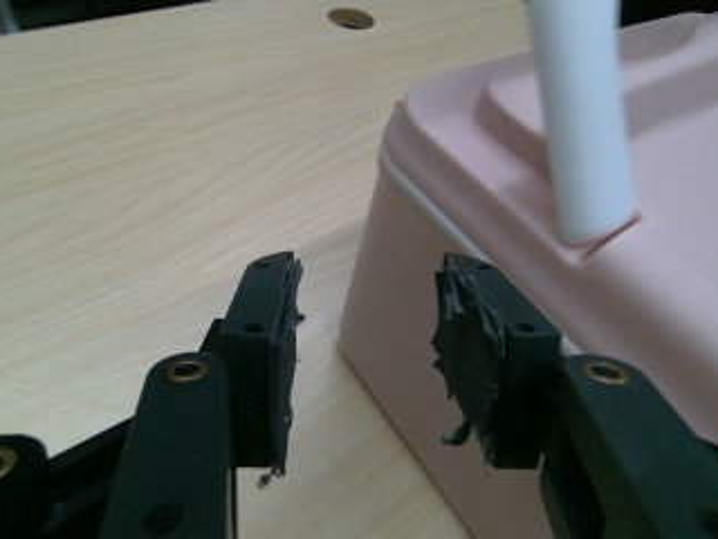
**which one is more distant the surface at (398, 495) or the surface at (434, 201)**
Seen from the camera, of the surface at (398, 495) and the surface at (434, 201) the further one is the surface at (398, 495).

**What's the distance from my viewpoint to the surface at (95, 403)?**
The camera is separated from the surface at (95, 403) by 218 millimetres.

**In this picture, how far from the camera is the surface at (568, 409)?**
In camera coordinates, the surface at (568, 409) has a depth of 68 millimetres.

